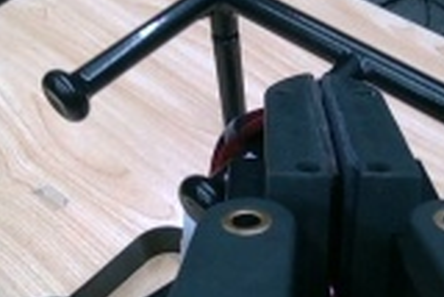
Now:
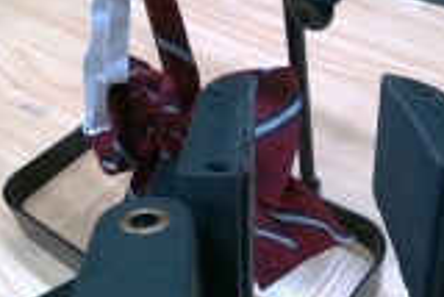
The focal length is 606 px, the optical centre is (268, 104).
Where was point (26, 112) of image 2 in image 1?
[40, 200]
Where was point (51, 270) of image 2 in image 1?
out of view
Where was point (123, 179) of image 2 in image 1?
out of view
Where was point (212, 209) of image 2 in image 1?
on the gripper
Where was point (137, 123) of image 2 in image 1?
out of view
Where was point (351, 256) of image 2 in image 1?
out of view
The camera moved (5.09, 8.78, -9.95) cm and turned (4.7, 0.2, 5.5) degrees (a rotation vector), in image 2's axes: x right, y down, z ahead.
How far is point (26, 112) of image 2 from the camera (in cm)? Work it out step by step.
Same point in image 1: (40, 200)
Lens distortion: small
Corrected for the turn = (40, 200) rotated by (-4.7, -0.2, -5.5) degrees = (46, 274)
Shift in y = 274 − 112 = 162 px
Pixels from centre = 274 − 104 = 170 px
Depth = (focal length × move down − pixels from centre × move ahead) / shift = (606 × 8.78 − 170 × (-9.95)) / 162 = (5320.68 − (-1691.5)) / 162 = 7012.18 / 162 = 43.3 cm
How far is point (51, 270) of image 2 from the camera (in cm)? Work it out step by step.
Same point in image 1: out of view, so can't triangulate
Depth ≈ 32.7 cm
